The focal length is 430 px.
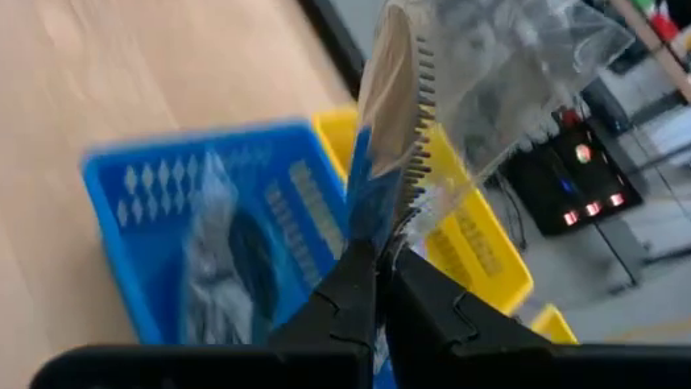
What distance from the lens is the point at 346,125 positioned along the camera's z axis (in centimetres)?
25.6

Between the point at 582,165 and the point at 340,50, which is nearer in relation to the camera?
the point at 340,50

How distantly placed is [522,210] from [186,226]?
219.9cm

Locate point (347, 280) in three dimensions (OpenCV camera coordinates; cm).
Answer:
(0.0, 1.6, 7.9)

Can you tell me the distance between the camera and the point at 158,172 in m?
0.176

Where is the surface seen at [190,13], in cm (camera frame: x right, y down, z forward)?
(-10.8, -12.5, 28.8)

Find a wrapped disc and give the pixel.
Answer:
(462,62)

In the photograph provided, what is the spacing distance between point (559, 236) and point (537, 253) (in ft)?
0.669

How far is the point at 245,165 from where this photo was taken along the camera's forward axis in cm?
21.4

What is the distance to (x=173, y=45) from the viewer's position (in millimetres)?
267

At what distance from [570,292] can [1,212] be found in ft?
7.678

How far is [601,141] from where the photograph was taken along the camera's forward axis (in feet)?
6.491

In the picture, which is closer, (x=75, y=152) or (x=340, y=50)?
(x=75, y=152)

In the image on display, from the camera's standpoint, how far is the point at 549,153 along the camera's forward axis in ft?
6.992

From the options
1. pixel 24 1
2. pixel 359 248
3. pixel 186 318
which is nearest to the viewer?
pixel 359 248

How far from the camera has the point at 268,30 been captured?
32.8 cm

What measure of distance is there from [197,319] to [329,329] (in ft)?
0.522

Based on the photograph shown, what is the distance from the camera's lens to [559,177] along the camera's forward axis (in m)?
2.123
